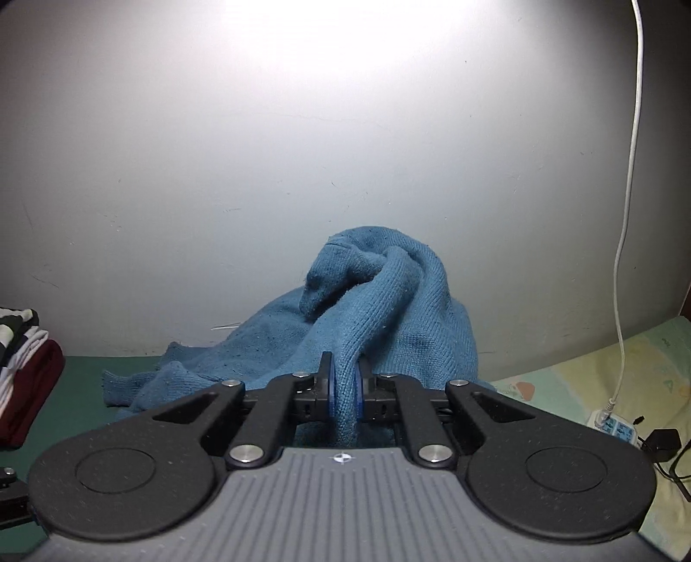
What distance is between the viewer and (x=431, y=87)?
27.2 centimetres

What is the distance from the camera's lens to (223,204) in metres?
0.304

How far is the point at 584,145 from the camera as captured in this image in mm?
309

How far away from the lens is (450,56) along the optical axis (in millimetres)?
256

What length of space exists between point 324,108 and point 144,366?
37.7 centimetres

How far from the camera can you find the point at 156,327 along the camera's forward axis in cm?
36.2

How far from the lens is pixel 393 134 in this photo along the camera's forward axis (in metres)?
0.292

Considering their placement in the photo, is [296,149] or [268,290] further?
[268,290]

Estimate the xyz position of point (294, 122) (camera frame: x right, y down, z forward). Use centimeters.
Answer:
(-4.7, -15.1, 27.7)

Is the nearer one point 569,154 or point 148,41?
point 148,41

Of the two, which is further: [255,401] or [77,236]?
[77,236]

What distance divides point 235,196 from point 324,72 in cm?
15.1

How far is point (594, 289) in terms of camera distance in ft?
1.401

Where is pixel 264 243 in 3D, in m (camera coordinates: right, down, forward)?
(-0.084, -0.041, 0.330)

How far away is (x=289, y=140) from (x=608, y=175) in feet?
1.447

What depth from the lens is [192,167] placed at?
0.927ft

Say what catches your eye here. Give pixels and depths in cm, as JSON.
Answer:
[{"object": "wall", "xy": [302, 151], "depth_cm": 29.1}]

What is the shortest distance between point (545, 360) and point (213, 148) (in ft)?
1.958
